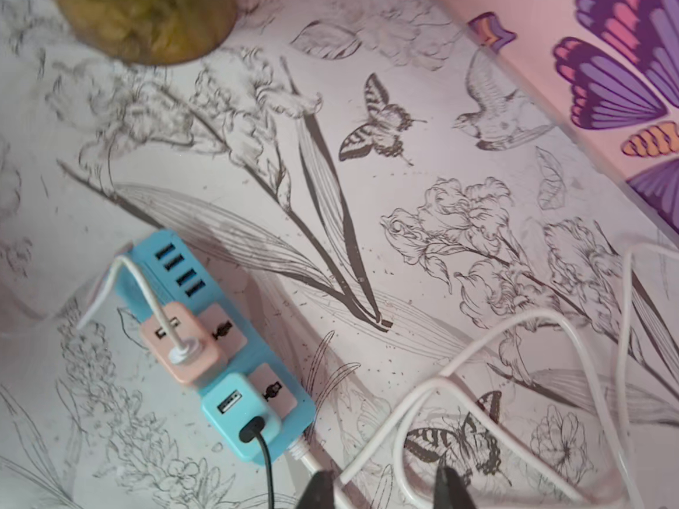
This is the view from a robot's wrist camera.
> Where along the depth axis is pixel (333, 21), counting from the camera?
Approx. 15.8 inches
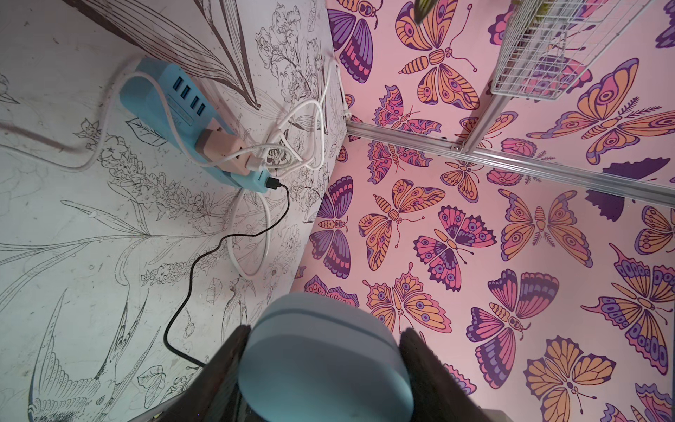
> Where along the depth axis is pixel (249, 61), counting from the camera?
Approx. 12.9 inches
